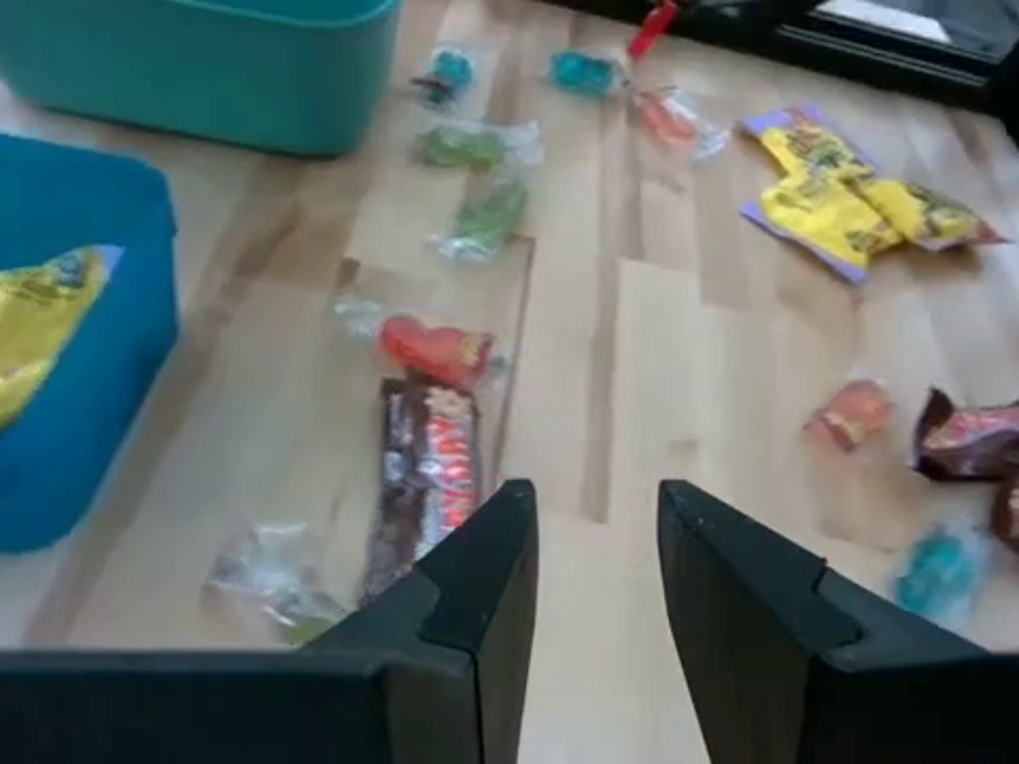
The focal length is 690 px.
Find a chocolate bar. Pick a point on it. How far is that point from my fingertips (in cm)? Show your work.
Where the fingertips would meet: at (600, 508), depth ≈ 11.0 cm
Chocolate bar: at (994, 442), depth ≈ 29.5 cm
Forward = object depth − fingertip depth = 29.5 − 11.0 = 18.5 cm
Right of the fingertips ≈ 18.8 cm
Down from the fingertips ≈ 0.4 cm
Total distance = √(forward² + right² + down²) = √(18.5² + 18.8² + 0.4²) = 26.4 cm
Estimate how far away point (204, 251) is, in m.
0.303
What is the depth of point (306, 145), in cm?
34.4
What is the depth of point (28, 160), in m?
0.234
